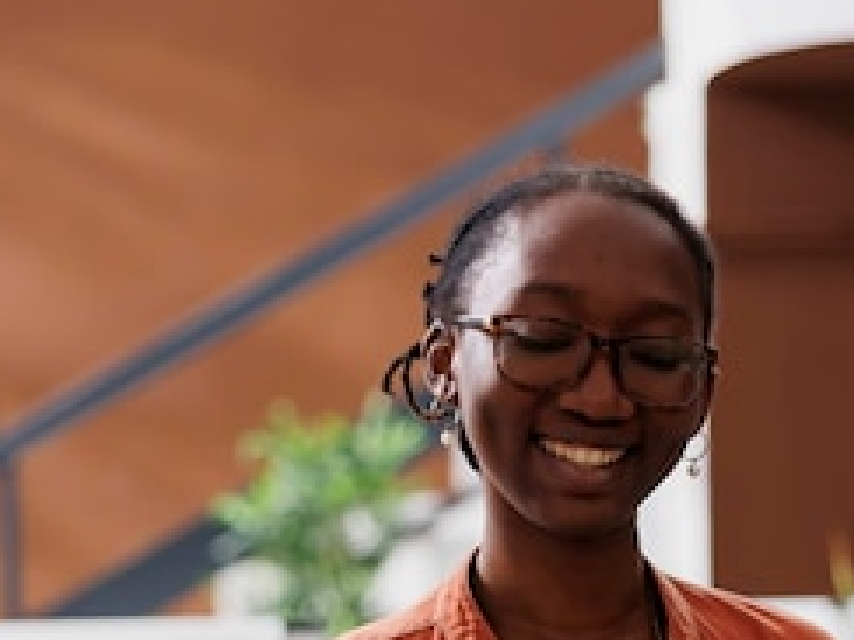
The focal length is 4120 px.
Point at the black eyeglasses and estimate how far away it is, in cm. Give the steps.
Pixel: (579, 347)
Endpoints: (453, 326), (708, 375)
Size in pixels = √((708 - 453)² + (375 - 326)²) = 260 px
Actual size ≈ 14.3 cm
Distance = focal length · actual size / size in pixels = 4120 · 14.3 / 260 = 226.6 cm
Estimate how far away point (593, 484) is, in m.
2.28
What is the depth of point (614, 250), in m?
2.26
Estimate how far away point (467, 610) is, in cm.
230.6
